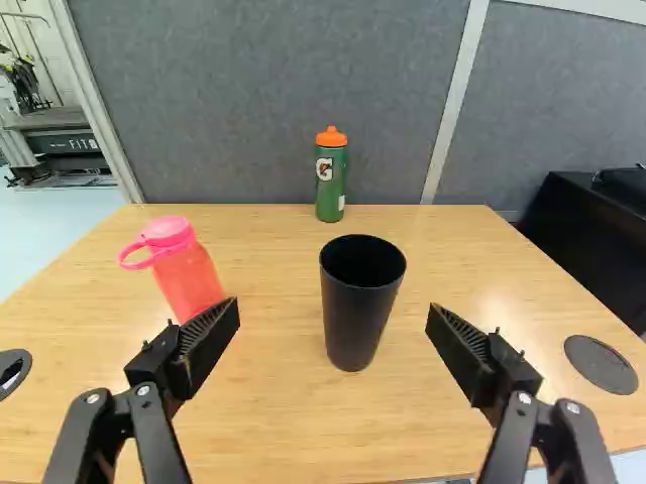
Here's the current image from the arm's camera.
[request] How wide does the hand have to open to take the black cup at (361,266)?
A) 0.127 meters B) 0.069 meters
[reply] B
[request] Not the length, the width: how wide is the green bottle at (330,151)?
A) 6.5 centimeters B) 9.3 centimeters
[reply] A
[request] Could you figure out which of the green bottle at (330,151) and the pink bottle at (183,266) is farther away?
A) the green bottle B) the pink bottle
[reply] A
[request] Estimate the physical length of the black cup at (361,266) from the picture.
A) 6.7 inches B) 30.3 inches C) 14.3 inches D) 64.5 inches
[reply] A
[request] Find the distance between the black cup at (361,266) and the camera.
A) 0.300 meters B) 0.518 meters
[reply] A
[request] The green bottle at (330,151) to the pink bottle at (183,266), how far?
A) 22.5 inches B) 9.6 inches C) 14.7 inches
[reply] C
